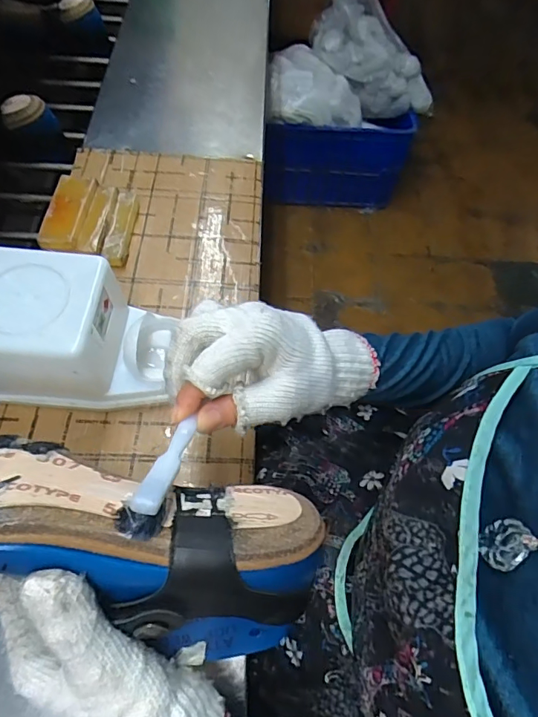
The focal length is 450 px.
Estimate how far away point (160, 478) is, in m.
0.223
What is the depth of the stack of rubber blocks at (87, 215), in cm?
49.2
